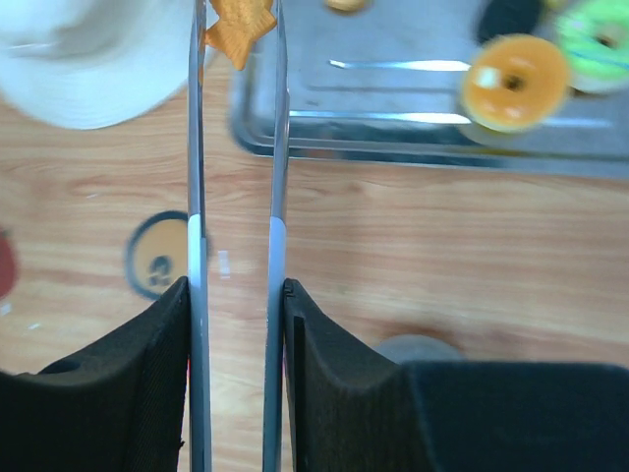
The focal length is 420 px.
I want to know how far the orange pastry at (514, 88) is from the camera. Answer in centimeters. 31.0 centimeters
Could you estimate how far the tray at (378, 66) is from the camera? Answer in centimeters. 36.2 centimeters
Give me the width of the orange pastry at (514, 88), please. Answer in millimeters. 68 millimeters
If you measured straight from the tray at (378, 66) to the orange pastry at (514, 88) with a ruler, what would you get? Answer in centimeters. 10.7 centimeters
